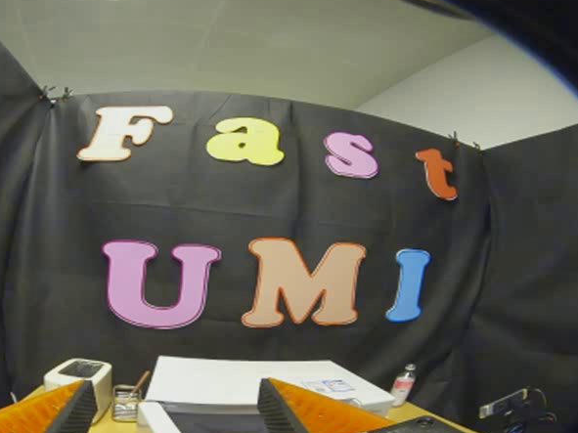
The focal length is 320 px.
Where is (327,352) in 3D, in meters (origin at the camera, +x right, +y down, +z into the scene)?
(0.123, 0.391, 0.755)

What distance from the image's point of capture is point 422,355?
83.4 cm

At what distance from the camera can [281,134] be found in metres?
0.842

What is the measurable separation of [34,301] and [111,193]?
39.0 cm

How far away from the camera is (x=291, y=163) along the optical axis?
82.9 centimetres

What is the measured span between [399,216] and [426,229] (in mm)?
117

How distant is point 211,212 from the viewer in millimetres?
743

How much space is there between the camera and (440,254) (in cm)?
91.8

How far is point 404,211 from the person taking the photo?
901 mm

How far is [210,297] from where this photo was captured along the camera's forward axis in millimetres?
700

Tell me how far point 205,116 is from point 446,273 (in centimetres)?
88.7

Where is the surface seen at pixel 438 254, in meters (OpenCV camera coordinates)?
(0.489, 0.109, 0.915)

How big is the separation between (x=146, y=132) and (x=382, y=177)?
0.674m

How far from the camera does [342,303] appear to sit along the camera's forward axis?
0.790m

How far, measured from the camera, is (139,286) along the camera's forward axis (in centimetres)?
65.7

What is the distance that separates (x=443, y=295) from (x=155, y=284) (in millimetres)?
863

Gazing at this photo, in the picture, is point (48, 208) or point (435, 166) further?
point (435, 166)

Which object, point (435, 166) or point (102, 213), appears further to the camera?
point (435, 166)

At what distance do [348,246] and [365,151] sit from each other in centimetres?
32.2

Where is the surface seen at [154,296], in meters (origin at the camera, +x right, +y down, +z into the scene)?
(-0.314, 0.215, 0.662)
